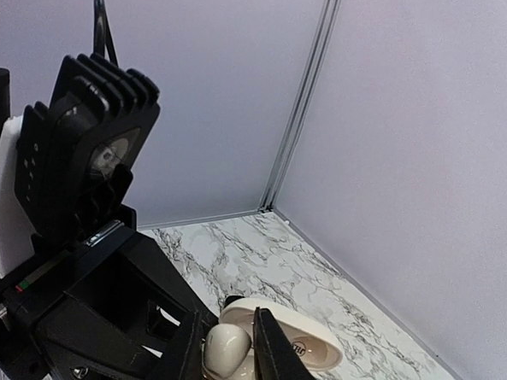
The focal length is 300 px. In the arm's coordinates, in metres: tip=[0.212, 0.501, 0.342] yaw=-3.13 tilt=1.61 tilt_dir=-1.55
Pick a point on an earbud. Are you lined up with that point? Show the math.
Earbud: pixel (228, 343)
Spot straight below the gripper: (229, 322)
Offset right in the image ≈ -0.001 m
Offset up in the image ≈ -0.012 m
Image right, in the arm's axes = (cos(yaw), sin(yaw)) = (cos(-3.13), sin(-3.13)) = (-1.000, -0.012)
Image up, in the arm's axes = (-sin(yaw), cos(yaw)) = (0.012, -1.000)
Move = offset right × image right + offset up × image up = -0.001 × (-1.000, -0.012) + (-0.012) × (0.012, -1.000) = (0.001, 0.012) m
Goal = tip + move = (0.212, 0.501) + (0.001, 0.012) = (0.213, 0.513) m
Distance to move = √(0.001² + 0.012²) = 0.012 m
Lined up (within 0.02 m)? 0.012 < 0.02, so yes
